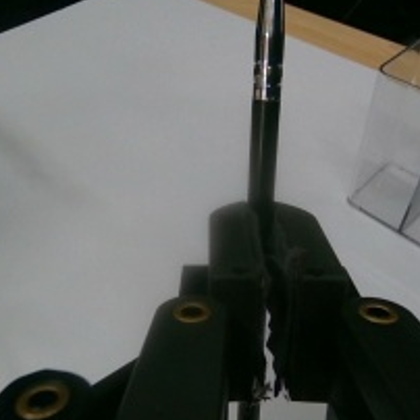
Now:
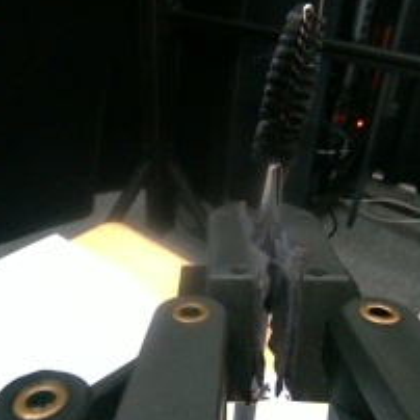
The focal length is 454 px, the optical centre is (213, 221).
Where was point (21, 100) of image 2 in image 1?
out of view
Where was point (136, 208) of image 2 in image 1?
hidden
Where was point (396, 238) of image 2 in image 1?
out of view
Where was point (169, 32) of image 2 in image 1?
out of view
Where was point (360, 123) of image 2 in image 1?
out of view
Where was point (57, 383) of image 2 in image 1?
on the gripper
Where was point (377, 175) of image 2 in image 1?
out of view
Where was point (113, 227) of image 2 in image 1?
out of view
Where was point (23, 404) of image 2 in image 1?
on the gripper
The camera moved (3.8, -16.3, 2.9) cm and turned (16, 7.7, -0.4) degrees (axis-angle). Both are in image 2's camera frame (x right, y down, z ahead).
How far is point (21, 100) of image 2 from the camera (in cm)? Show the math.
In image 1: out of view, so can't triangulate
Depth ~ 119.3 cm
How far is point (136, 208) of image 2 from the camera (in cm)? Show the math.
In image 1: hidden, so can't triangulate
Depth ~ 183.5 cm
